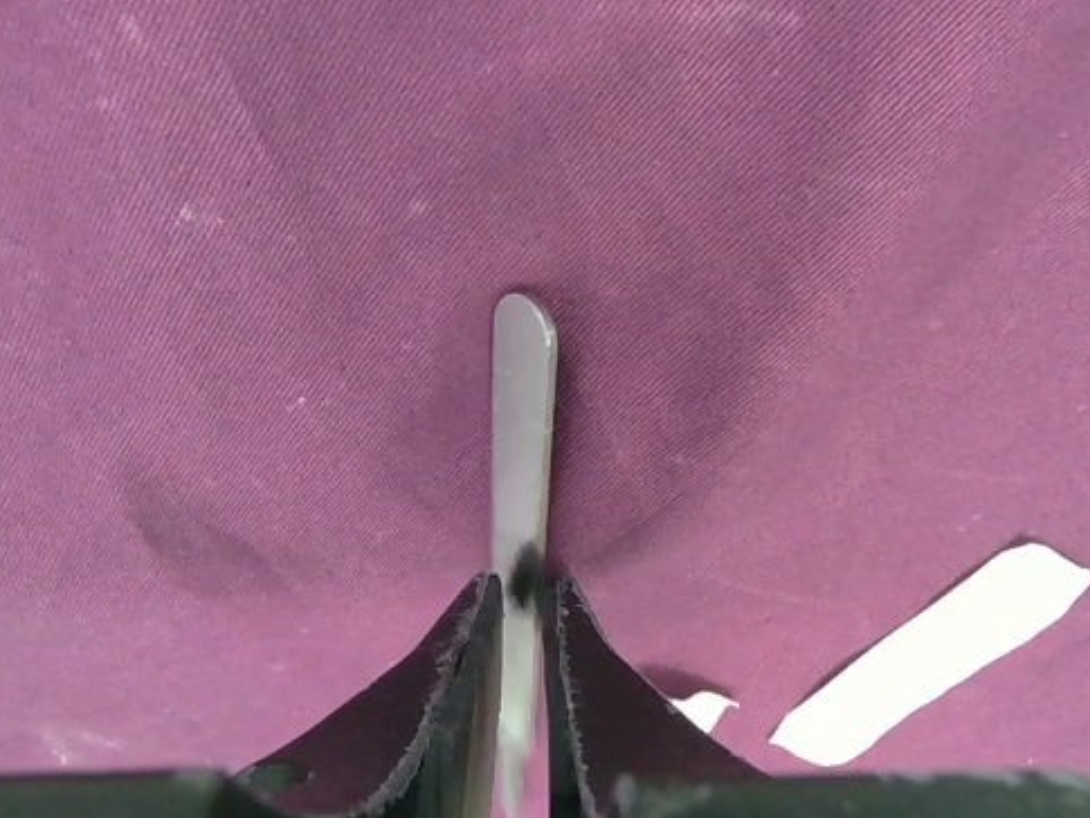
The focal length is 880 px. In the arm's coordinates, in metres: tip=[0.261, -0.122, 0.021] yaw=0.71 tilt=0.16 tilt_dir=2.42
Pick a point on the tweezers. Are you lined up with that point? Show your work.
Tweezers: pixel (527, 423)
Spot straight below the gripper: (527, 562)
Error right in the picture ≈ 0.001 m
Error up in the picture ≈ 0.031 m
Picture right, in the arm's axes = (cos(yaw), sin(yaw)) = (cos(0.71), sin(0.71)) = (0.758, 0.652)
Picture up, in the arm's axes = (-sin(yaw), cos(yaw)) = (-0.652, 0.758)
Move = error right × picture right + error up × picture up = 0.001 × (0.758, 0.652) + 0.031 × (-0.652, 0.758) = (-0.019, 0.024) m
Goal = tip + move = (0.261, -0.122) + (-0.019, 0.024) = (0.242, -0.098) m
Length of the move = √((-0.019)² + 0.024²) = 0.031 m
Lined up (within 0.02 m)? 0.031 ≥ 0.02, so no
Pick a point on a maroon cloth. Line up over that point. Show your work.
Maroon cloth: pixel (180, 232)
Spot straight below the gripper: (527, 562)
Error right in the picture ≈ -0.044 m
Error up in the picture ≈ 0.061 m
Picture right, in the arm's axes = (cos(yaw), sin(yaw)) = (cos(0.71), sin(0.71)) = (0.758, 0.652)
Picture up, in the arm's axes = (-sin(yaw), cos(yaw)) = (-0.652, 0.758)
Move = error right × picture right + error up × picture up = -0.044 × (0.758, 0.652) + 0.061 × (-0.652, 0.758) = (-0.073, 0.018) m
Goal = tip + move = (0.261, -0.122) + (-0.073, 0.018) = (0.188, -0.104) m
Length of the move = √((-0.073)² + 0.018²) = 0.075 m
Lined up already (within 0.02 m)? 0.075 ≥ 0.02, so no
